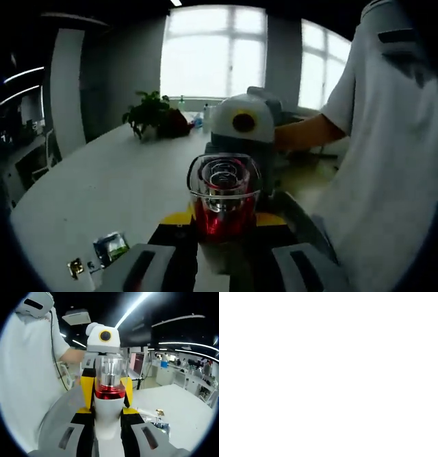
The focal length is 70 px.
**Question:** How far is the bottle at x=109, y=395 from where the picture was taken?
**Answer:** Roughly 7.7 cm from the viewpoint.

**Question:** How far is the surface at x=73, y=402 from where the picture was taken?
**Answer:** Roughly 27.9 cm from the viewpoint.

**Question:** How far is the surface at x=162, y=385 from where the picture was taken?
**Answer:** Roughly 213.4 cm from the viewpoint.

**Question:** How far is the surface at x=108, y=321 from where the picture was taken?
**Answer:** Roughly 256.1 cm from the viewpoint.

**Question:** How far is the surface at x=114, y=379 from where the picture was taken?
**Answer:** Roughly 7.9 cm from the viewpoint.

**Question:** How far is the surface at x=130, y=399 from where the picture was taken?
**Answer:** Roughly 9.6 cm from the viewpoint.

